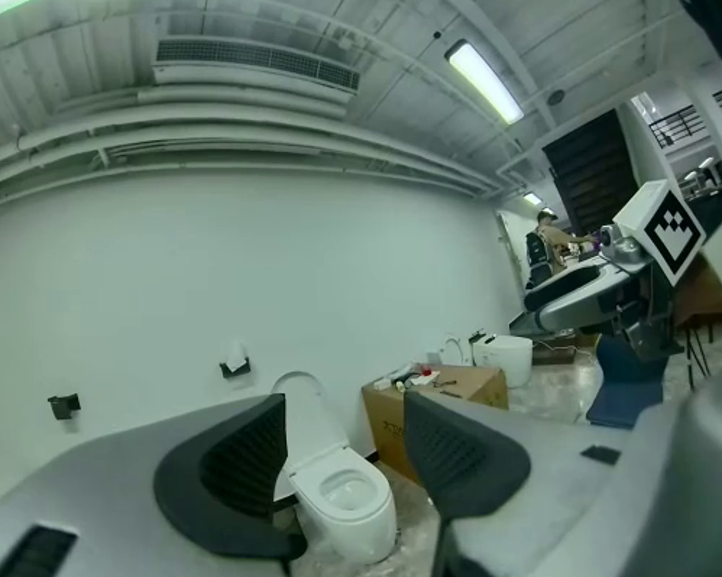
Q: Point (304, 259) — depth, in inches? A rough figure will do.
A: 63 inches
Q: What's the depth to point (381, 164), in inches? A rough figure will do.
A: 87 inches
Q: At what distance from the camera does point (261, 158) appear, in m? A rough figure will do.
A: 1.57 meters
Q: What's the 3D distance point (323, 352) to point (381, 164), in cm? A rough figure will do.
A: 201 centimeters
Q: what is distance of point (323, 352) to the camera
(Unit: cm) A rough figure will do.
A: 152 centimeters
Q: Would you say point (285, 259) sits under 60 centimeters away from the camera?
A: No
